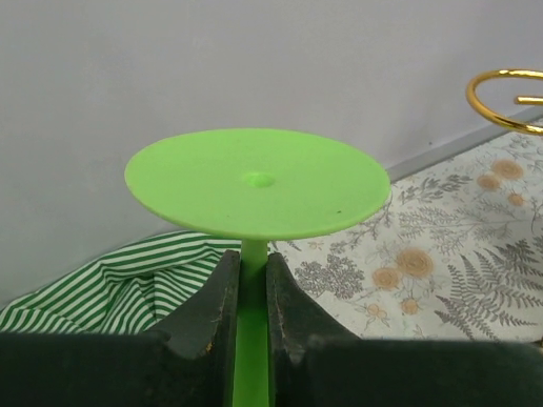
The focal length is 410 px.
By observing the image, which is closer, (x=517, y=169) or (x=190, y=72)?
(x=190, y=72)

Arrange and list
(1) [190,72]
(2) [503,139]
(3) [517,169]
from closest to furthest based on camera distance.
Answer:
(1) [190,72]
(3) [517,169]
(2) [503,139]

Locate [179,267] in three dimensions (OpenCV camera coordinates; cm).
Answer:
(-10.4, 7.3, 45.9)

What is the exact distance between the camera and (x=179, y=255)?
452 millimetres

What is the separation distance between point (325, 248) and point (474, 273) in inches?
6.54

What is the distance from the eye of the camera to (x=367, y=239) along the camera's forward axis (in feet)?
1.63

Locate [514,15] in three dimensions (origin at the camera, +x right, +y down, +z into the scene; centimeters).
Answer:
(29.2, -22.7, 50.1)

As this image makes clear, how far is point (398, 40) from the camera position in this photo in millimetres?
436

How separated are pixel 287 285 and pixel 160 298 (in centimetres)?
35.1

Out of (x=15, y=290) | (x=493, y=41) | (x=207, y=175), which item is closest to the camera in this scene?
(x=207, y=175)

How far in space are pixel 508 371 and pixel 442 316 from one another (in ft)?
1.43

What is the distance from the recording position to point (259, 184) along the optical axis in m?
0.12

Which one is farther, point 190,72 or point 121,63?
point 190,72

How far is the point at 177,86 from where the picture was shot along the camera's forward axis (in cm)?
34.9

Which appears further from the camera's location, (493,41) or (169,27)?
(493,41)

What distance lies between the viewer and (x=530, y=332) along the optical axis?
410 millimetres

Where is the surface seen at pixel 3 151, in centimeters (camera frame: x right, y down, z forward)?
(-21.0, -4.0, 31.3)

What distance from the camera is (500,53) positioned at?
0.54 m

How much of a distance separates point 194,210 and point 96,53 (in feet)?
0.84

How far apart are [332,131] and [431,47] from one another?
0.477 ft

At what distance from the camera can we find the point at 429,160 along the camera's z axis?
0.59 metres

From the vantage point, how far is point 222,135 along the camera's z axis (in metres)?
0.15

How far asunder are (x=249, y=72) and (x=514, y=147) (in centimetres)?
42.9
